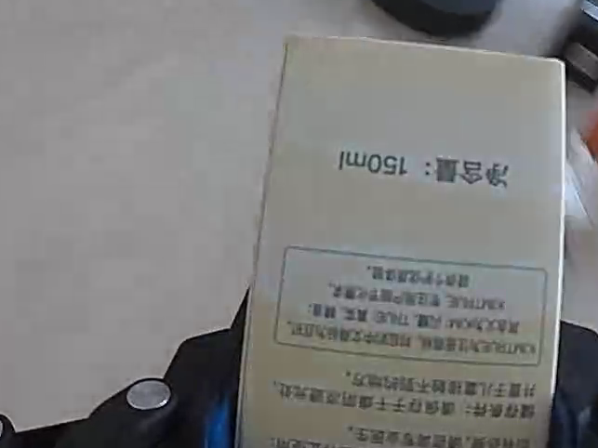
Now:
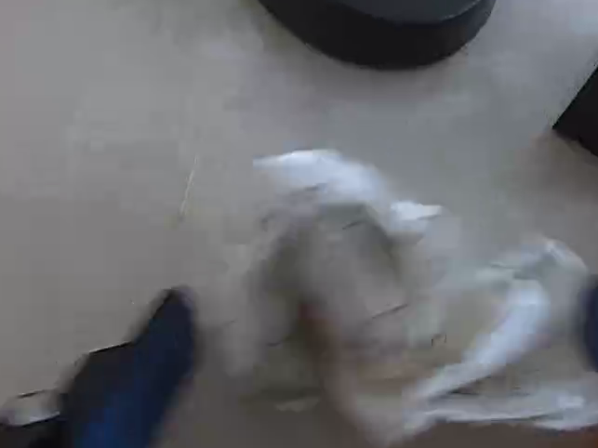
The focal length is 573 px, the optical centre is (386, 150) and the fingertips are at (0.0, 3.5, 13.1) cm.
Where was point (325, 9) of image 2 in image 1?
[420, 9]
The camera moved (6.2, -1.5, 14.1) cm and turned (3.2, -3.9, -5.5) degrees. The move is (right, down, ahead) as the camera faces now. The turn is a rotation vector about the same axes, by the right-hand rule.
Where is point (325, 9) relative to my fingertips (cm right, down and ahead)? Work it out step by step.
Same point in image 1: (420, 9)
Lens distortion: small
With the camera's turn undone = (420, 9) rotated by (-3.2, 3.9, 5.5) degrees = (470, 47)
Disparity in x = 470 − 325 = 145 px
Pixels from centre = 470 − 386 = 84 px
Depth = (focal length × move right − pixels from centre × move ahead) ÷ disparity = (573 × 6.2 − 84 × 14.1) ÷ 145 = (3552.6 − 1184.4) ÷ 145 = 2368.2 ÷ 145 = 16.3 cm
Right of the camera = (x − centre x) × depth ÷ focal length = (325 − 386) × 16.3 ÷ 573 = -1.7 cm
Down from the camera = (y − centre y) × depth ÷ focal length = (9 − 150) × 16.3 ÷ 573 = -4.0 cm
Offset = (right, down, depth) − fingertips = (-1.7, -4.0, 16.3) − (0.0, 3.5, 13.1) = (-1.7, -7.5, 3.2) cm
Would closing now pinch that exact spot? no
